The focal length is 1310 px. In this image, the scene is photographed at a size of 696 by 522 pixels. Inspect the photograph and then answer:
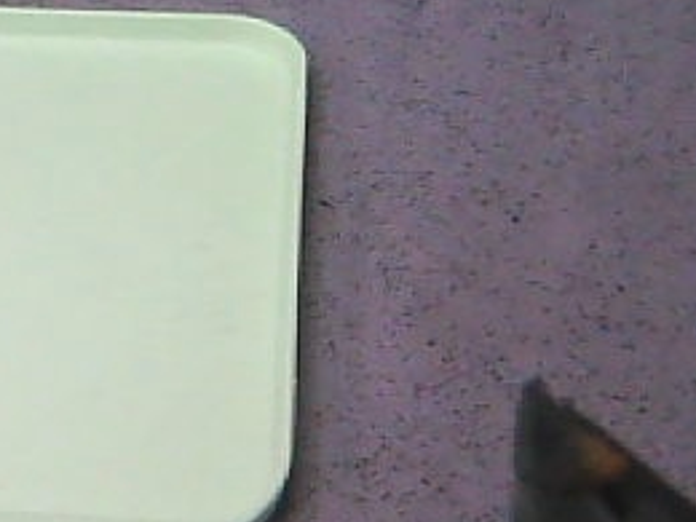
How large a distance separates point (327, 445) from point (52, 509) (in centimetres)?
7.8

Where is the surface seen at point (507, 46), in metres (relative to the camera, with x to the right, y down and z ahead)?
(0.064, -0.087, 0.543)

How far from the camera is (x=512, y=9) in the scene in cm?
56.7

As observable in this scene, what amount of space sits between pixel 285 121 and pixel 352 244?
0.233ft

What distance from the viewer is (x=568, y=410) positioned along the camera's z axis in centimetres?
11.6

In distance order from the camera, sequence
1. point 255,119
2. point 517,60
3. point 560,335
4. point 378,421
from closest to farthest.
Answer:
point 378,421, point 560,335, point 255,119, point 517,60

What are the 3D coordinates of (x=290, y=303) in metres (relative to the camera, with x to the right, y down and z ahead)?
(-0.018, 0.013, 0.404)

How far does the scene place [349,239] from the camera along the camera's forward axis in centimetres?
44.4

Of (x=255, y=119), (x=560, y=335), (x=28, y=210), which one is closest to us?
(x=560, y=335)

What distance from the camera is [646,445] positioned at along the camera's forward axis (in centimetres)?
38.4

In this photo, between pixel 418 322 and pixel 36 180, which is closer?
pixel 418 322

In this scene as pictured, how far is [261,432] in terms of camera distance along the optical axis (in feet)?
1.224

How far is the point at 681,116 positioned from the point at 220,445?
236mm

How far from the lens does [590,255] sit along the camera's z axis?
44.5 centimetres

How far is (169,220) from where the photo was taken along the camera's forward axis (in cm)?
44.3

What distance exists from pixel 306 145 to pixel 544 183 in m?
0.085

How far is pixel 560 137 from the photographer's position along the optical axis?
49.5cm

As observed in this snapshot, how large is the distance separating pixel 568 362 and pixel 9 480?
16.7cm

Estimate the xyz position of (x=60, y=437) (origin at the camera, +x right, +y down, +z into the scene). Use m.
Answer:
(-0.080, 0.050, 0.367)

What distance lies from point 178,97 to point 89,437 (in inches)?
6.85

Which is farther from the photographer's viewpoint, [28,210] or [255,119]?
[255,119]

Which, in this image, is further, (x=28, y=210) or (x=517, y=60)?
(x=517, y=60)

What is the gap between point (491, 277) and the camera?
43.4cm
